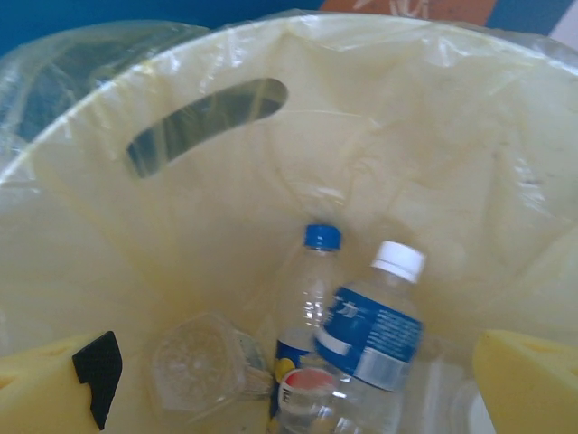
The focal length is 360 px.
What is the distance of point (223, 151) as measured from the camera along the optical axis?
0.610 ft

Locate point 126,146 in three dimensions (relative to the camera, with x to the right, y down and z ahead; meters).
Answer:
(-0.068, -0.029, 0.148)

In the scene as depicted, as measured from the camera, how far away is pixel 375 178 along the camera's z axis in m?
0.225

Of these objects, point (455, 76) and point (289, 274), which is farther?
point (289, 274)

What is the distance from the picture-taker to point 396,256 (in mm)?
223

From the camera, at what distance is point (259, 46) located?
152 millimetres

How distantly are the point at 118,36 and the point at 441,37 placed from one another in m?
0.131

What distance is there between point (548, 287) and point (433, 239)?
2.68 inches

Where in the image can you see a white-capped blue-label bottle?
[376,330]

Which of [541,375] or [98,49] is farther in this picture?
[98,49]

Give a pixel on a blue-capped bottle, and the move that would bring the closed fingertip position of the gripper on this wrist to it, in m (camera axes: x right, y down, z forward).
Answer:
(312, 289), offset (0.016, 0.023, 0.186)

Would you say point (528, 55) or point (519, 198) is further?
point (519, 198)

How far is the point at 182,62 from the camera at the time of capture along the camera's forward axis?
0.467 feet

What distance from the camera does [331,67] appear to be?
164 millimetres

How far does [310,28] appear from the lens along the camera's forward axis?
5.91 inches

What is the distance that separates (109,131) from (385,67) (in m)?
0.122

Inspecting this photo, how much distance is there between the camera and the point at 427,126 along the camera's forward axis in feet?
0.606

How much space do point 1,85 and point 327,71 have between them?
12.5cm

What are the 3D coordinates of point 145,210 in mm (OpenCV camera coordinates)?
(-72, -3, 178)
